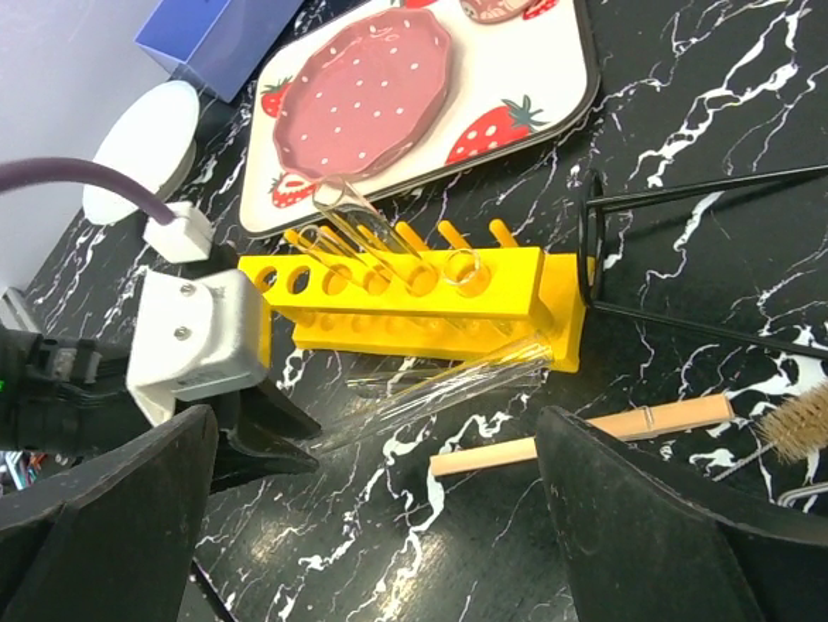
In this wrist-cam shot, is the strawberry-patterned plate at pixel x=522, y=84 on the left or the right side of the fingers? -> Right
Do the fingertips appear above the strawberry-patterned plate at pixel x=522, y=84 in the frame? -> No
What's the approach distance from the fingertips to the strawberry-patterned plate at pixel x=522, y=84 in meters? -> 0.370 metres
